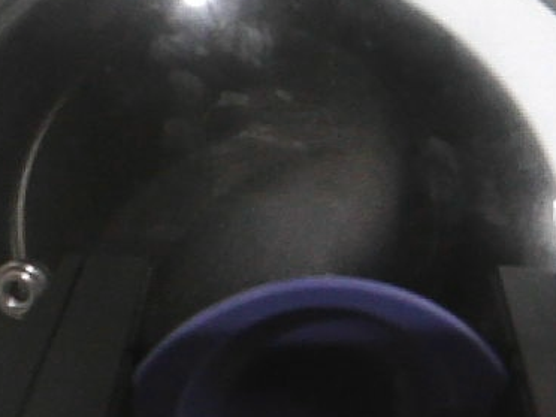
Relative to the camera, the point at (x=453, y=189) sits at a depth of 23 cm.
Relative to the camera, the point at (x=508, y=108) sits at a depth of 24 cm.
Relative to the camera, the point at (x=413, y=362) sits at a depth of 11 cm.
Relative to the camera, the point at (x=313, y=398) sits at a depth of 11 cm.
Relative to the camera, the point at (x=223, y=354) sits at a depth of 11 cm.
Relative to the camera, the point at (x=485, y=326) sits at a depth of 11 cm.
